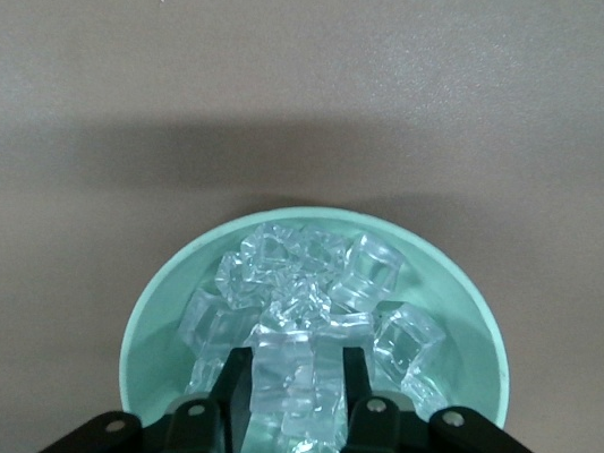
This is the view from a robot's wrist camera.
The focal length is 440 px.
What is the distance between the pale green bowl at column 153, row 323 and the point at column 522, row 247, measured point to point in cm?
As the crow flies, the pale green bowl at column 153, row 323 to the point at column 522, row 247 is 15.6cm.
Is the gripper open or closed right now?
The gripper is open, with a gap between its two fingers.
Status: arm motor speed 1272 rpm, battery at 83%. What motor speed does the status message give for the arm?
1272 rpm
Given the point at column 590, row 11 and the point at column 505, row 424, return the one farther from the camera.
Comparing the point at column 590, row 11 with the point at column 505, row 424, the object at greater depth is the point at column 505, row 424.
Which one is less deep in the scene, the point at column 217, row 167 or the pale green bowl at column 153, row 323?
For the point at column 217, row 167 versus the pale green bowl at column 153, row 323, closer to the camera is the pale green bowl at column 153, row 323.
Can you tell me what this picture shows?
A black two-fingered gripper is over a pale green bowl of clear, ice-like cubes on a plain greyish-brown surface.
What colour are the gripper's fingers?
The gripper's fingers are black.
